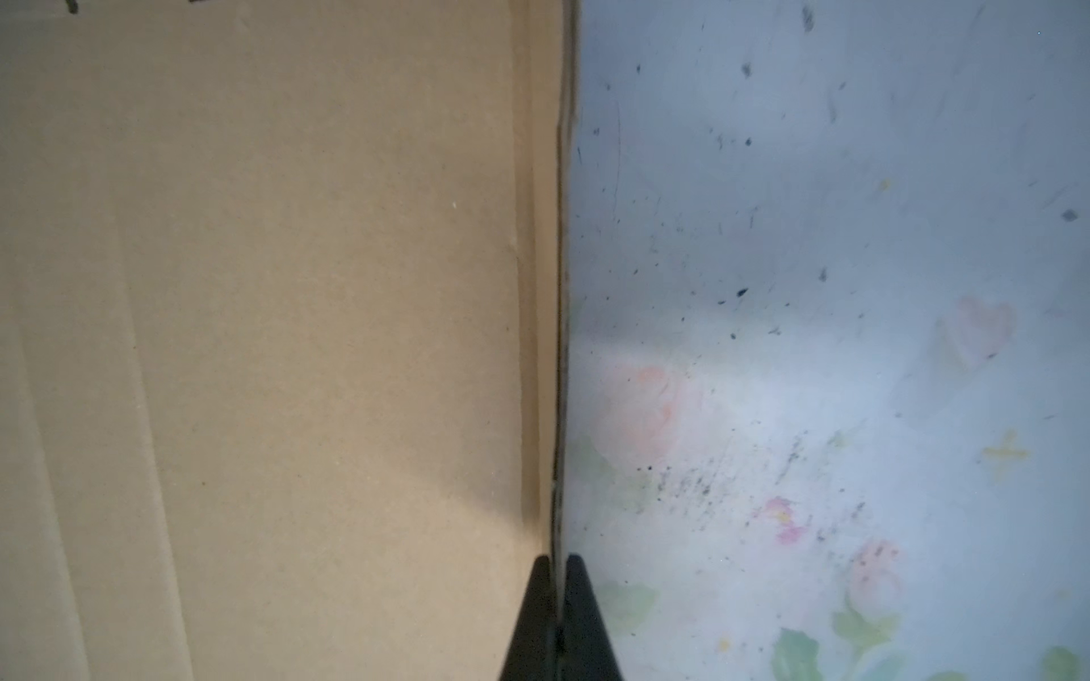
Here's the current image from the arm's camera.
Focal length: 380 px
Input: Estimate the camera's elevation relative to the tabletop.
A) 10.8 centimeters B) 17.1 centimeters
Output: B
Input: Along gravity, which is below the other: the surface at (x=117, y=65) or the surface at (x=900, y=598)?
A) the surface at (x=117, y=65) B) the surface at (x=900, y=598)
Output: B
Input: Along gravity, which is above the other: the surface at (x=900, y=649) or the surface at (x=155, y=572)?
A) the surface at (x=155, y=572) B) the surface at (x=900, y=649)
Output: A
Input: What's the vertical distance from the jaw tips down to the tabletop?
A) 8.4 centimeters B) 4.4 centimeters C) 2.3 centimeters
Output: A
